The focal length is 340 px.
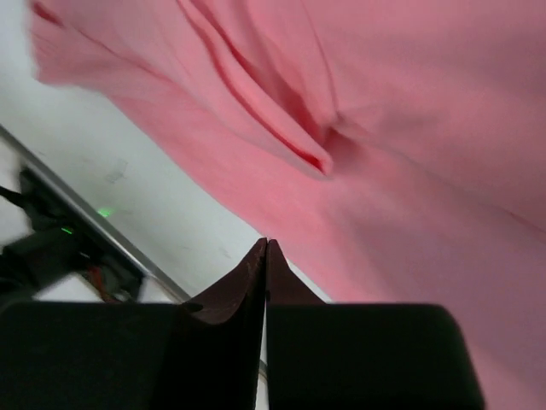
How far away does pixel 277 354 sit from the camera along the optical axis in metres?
0.031

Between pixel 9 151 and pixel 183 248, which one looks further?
pixel 9 151

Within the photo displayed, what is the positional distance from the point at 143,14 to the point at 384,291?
22.4cm

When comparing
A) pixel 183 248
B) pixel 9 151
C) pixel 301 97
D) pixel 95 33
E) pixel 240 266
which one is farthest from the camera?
pixel 9 151

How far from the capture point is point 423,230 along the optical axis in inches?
6.90

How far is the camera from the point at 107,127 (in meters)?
0.274

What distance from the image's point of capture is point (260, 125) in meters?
0.178

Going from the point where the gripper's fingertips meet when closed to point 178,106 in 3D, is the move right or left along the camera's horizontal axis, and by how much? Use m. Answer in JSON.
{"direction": "left", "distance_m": 0.063}

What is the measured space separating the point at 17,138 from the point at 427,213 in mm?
415

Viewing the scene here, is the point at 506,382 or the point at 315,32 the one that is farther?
the point at 506,382

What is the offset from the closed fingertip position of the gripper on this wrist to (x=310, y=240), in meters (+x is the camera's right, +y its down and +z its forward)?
(0.025, 0.005, 0.067)

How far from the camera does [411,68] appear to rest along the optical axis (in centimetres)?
14.6

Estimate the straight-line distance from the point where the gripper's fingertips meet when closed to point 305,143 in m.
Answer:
0.056

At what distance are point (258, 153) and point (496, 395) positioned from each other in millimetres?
202

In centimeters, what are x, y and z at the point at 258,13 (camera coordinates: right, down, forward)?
(-1.1, -9.6, 16.9)

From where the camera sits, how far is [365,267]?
0.204 meters

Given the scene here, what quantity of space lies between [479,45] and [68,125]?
12.63 inches

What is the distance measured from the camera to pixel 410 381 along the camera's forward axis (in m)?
0.029

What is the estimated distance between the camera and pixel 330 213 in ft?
0.656

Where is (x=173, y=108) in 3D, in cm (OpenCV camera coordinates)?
(-7.3, -6.4, 22.8)

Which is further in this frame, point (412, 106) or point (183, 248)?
point (183, 248)

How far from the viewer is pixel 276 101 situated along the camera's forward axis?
0.570ft

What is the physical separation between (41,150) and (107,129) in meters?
0.128

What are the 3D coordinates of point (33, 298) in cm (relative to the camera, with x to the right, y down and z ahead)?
(-23.3, 9.1, 31.3)

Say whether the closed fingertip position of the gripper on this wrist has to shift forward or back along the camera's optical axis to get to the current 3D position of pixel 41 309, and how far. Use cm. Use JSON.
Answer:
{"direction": "back", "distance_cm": 11.5}

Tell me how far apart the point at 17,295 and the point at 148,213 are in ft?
0.451

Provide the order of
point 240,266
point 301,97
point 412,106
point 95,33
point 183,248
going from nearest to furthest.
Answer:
point 240,266 → point 412,106 → point 301,97 → point 95,33 → point 183,248
